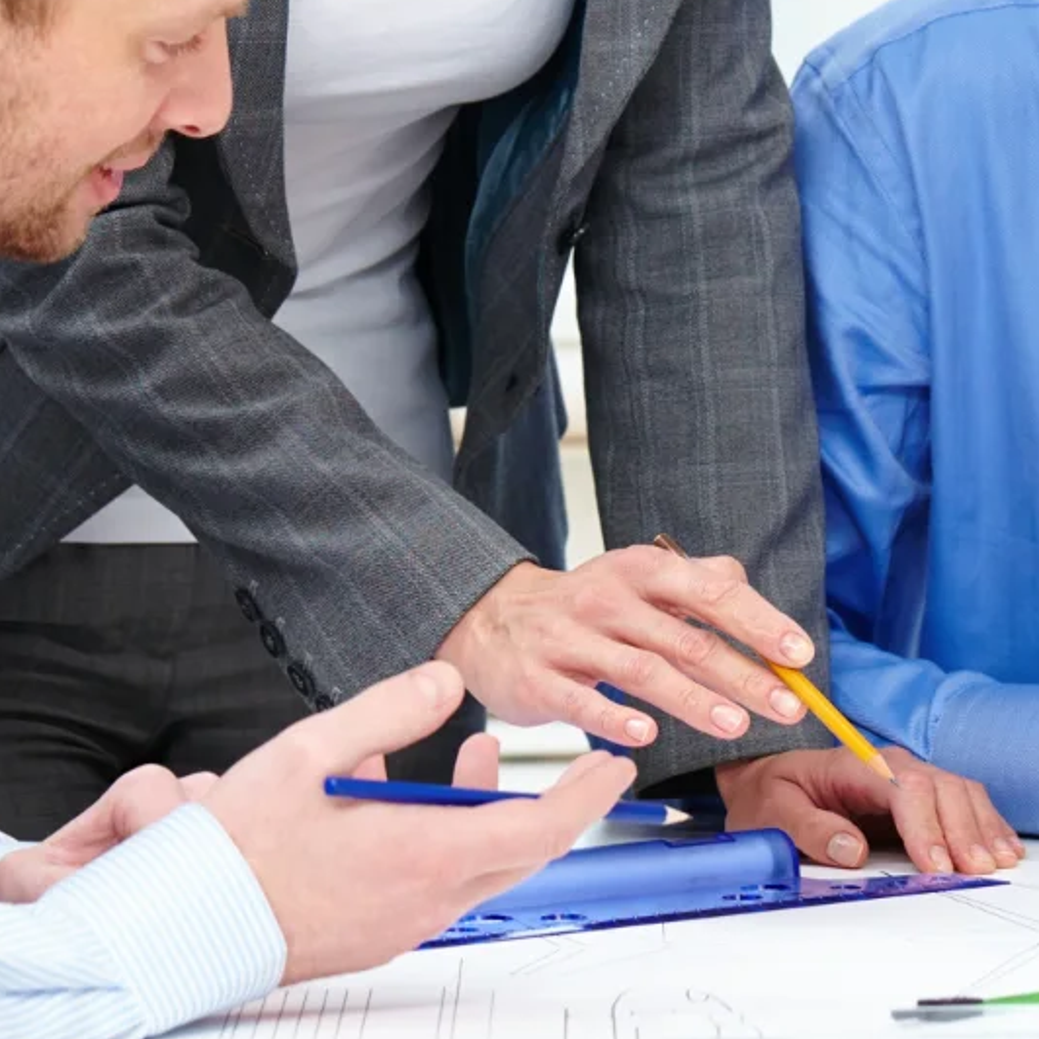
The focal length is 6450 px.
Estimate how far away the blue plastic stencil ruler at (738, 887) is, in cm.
221.4
